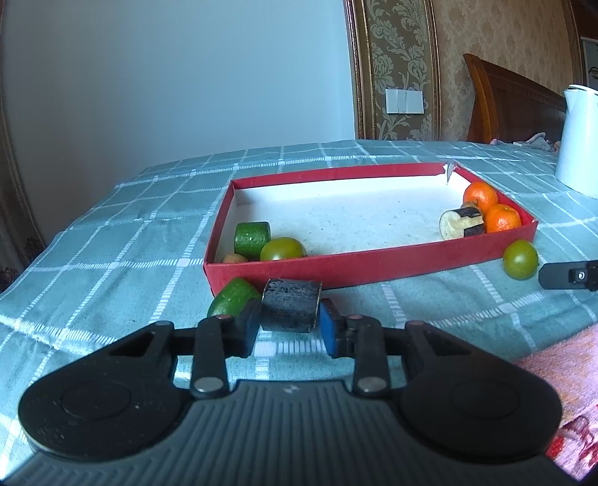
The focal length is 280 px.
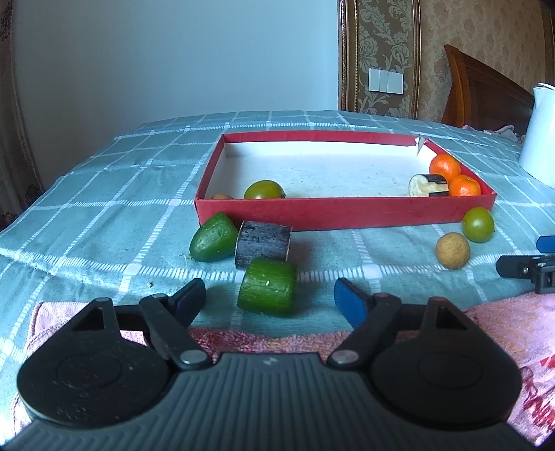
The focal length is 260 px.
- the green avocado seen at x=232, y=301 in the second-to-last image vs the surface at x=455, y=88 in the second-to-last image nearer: green avocado seen at x=232, y=301 in the second-to-last image
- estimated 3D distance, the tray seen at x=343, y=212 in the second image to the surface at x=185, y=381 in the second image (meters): 0.176
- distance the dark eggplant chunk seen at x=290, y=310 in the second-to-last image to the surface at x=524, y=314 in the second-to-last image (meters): 0.174
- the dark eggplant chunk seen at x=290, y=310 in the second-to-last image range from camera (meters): 0.146
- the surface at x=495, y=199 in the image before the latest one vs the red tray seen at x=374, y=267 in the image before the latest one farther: surface at x=495, y=199 in the image before the latest one
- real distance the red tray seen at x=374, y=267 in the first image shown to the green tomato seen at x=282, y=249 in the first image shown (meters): 0.068
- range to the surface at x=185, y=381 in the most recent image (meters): 0.050
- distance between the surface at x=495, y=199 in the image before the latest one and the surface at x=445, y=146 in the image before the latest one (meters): 0.439
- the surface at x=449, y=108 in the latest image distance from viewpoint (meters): 0.936
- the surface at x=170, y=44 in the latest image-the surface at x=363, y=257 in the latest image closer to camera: surface at x=363, y=257 in the latest image
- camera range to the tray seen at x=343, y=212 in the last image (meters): 0.201
